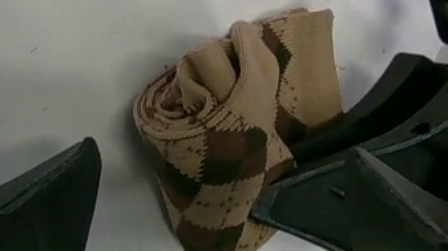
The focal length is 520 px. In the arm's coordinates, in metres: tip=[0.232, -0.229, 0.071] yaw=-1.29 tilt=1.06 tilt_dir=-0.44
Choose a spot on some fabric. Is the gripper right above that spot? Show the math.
Fabric: at (218, 118)
Going straight down, the gripper lands at: (97, 125)
Gap right in the picture ≈ 0.020 m
Gap up in the picture ≈ 0.005 m
Picture right, in the arm's axes = (cos(yaw), sin(yaw)) = (cos(-1.29), sin(-1.29)) = (0.277, -0.961)
Picture up, in the arm's axes = (-sin(yaw), cos(yaw)) = (0.961, 0.277)
Move = gap right * picture right + gap up * picture up = 0.020 * (0.277, -0.961) + 0.005 * (0.961, 0.277) = (0.010, -0.018) m
Goal = tip + move = (0.232, -0.229) + (0.010, -0.018) = (0.242, -0.247) m
Distance to move = sqrt(0.010^2 + (-0.018)^2) = 0.021 m
Lined up (within 0.02 m)? 0.021 >= 0.02, so no
